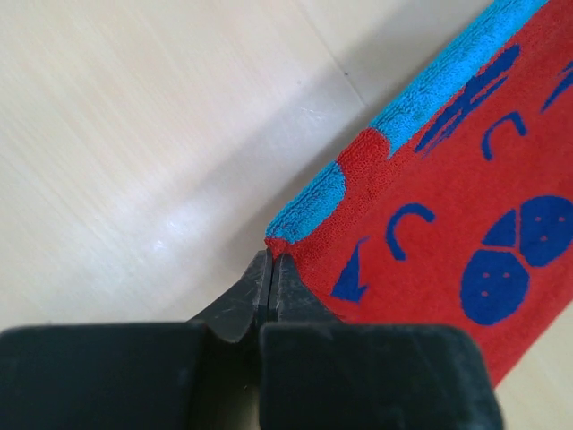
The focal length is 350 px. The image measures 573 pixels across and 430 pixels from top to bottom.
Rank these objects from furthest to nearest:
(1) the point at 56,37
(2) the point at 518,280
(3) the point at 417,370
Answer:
(2) the point at 518,280 > (1) the point at 56,37 > (3) the point at 417,370

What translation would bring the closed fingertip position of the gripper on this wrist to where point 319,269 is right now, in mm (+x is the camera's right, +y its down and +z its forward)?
(25, 15, 73)

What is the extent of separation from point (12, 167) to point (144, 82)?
0.091m

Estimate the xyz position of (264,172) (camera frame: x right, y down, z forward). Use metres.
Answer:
(-0.015, -0.030, 0.222)

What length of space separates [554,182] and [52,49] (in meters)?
0.342

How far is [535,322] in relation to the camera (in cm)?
25.7

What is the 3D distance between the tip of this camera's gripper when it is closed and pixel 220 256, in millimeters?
81

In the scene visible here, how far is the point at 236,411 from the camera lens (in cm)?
6.2

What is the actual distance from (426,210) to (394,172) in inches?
1.41

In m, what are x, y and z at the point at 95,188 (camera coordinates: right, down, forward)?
(-0.116, -0.019, 0.208)

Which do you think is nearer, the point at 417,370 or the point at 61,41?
the point at 417,370

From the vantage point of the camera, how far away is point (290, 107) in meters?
0.223

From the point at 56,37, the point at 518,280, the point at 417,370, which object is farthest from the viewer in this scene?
the point at 518,280

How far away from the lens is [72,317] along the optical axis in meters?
0.209

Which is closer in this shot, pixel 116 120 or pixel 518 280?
pixel 116 120

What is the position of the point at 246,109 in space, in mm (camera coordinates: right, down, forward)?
(-27, -69, 219)

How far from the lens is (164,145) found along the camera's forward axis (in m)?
0.213

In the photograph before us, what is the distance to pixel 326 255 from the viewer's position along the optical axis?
22.3 cm

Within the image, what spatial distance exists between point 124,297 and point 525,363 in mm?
290

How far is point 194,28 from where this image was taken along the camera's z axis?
0.213 meters

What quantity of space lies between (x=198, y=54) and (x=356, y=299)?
185 millimetres

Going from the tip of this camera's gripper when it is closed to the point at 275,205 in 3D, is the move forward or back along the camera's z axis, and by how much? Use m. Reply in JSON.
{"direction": "forward", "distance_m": 0.075}

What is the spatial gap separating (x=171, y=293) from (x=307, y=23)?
0.628 ft

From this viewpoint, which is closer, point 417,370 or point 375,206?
point 417,370

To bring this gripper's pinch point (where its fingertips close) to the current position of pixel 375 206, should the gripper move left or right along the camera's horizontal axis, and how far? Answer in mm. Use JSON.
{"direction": "right", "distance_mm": 62}

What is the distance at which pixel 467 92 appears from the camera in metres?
0.230

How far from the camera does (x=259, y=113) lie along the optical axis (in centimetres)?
22.0
